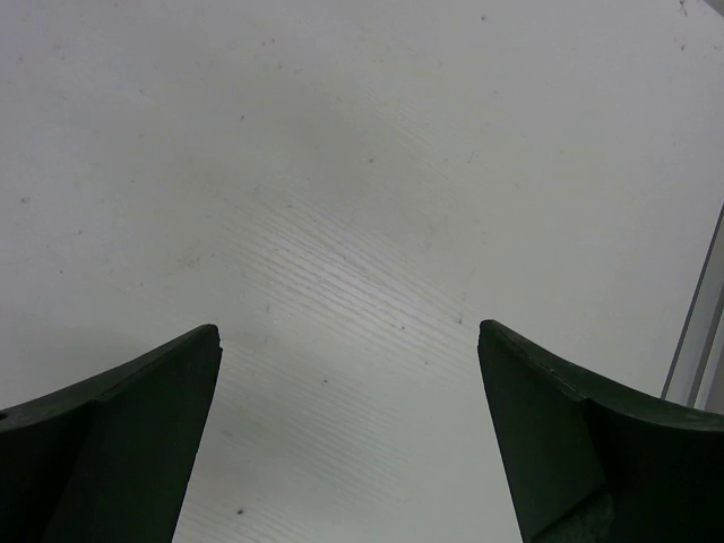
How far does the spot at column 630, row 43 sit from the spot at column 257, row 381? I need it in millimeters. roughly 413 mm
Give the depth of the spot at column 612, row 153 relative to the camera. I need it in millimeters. roughly 361 mm
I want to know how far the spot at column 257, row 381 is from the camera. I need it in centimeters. roughly 26.5 cm
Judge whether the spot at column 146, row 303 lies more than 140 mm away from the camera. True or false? true
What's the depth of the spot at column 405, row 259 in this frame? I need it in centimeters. roughly 30.0 cm
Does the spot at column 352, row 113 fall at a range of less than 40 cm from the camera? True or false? true
